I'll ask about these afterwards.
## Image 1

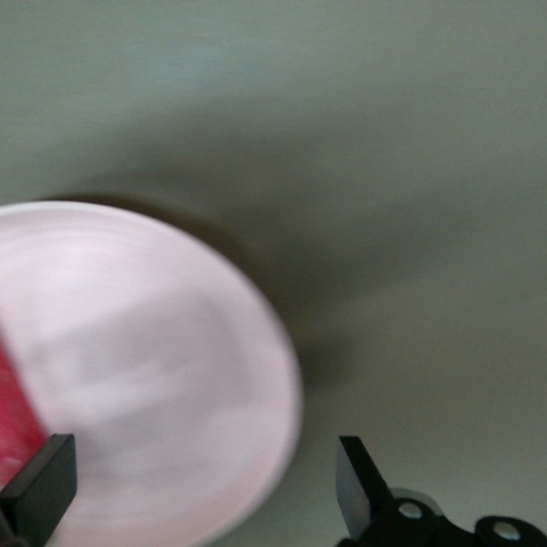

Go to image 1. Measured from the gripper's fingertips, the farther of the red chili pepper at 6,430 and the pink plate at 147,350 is the red chili pepper.
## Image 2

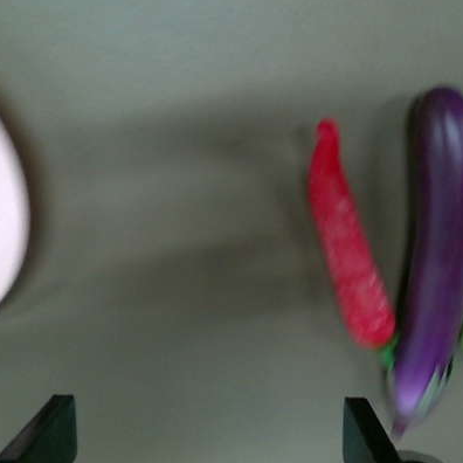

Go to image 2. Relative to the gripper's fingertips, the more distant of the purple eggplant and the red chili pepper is the purple eggplant.
